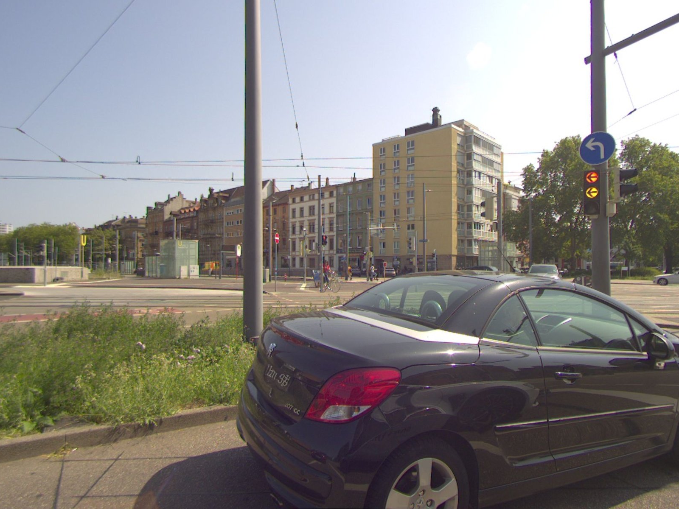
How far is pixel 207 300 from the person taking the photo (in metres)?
16.9

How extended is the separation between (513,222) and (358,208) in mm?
27140

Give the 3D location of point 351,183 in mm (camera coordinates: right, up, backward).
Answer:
(2241, 13012, -79009)

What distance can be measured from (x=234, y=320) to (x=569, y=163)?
22.4 ft

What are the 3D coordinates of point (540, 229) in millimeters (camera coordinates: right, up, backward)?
(30994, 3663, -64440)

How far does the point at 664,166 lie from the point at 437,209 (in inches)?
1411

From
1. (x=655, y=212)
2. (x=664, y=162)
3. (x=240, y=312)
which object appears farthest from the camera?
(x=664, y=162)

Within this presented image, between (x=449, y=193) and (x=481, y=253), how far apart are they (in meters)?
18.0

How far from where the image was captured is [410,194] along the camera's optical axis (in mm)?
70032

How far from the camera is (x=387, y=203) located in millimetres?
73151

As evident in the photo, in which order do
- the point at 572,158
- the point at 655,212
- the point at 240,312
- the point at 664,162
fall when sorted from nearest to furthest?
the point at 240,312 < the point at 572,158 < the point at 655,212 < the point at 664,162

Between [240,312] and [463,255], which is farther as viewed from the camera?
[463,255]

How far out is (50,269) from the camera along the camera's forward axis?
37.5 meters

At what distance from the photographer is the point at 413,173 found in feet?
228

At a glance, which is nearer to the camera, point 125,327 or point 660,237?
point 125,327

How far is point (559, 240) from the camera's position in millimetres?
70216

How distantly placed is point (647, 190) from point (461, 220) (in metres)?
26.0

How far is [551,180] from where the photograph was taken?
63196 mm

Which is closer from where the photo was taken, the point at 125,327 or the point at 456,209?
the point at 125,327

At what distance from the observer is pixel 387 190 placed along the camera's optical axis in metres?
73.2

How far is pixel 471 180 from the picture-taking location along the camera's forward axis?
223 feet

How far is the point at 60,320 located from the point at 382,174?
231ft

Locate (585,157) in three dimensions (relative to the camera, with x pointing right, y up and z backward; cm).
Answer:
(470, 178, -800)
